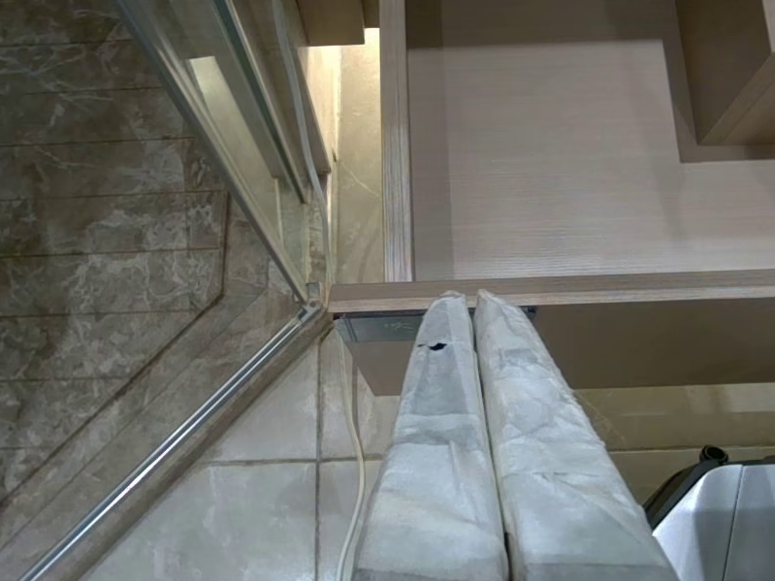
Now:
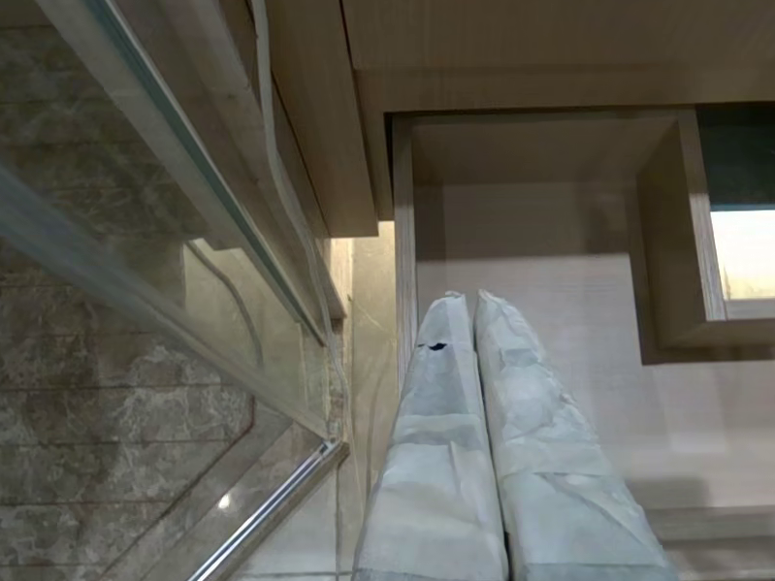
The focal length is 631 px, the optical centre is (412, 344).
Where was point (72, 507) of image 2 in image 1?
[12, 386]
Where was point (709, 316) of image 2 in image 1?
[774, 48]
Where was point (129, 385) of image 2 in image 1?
[82, 252]
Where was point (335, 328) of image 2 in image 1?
[320, 184]
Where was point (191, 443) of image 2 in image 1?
[151, 314]
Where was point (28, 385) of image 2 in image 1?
out of view
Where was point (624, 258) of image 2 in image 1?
[656, 45]
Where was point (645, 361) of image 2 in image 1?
[684, 157]
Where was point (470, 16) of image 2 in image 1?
out of view
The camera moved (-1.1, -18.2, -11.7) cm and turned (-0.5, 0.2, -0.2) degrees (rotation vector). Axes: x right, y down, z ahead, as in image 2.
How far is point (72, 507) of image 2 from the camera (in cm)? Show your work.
Same point in image 1: (12, 386)
Lens distortion: small
Corrected for the turn = (12, 386) rotated by (0.5, -0.2, 0.2) degrees = (9, 379)
Parallax in y = 379 − 507 = -128 px
Pixels from centre = 379 − 344 = 35 px
Depth = (focal length × move down − pixels from centre × move ahead) / parallax = (631 × (-18.2) − 35 × (-11.7)) / (-128) = (-11484.2 − (-409.5)) / (-128) = -11074.7 / (-128) = 86.5 cm
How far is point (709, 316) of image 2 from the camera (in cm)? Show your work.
Same point in image 1: (774, 48)
Lens distortion: small
Corrected for the turn = (774, 48) rotated by (0.5, -0.2, 0.2) degrees = (774, 43)
Parallax in y = 43 − 316 = -273 px
Pixels from centre = 43 − 344 = -301 px
Depth = (focal length × move down − pixels from centre × move ahead) / parallax = (631 × (-18.2) − (-301) × (-11.7)) / (-273) = (-11484.2 − 3521.7) / (-273) = -15005.9 / (-273) = 55.0 cm
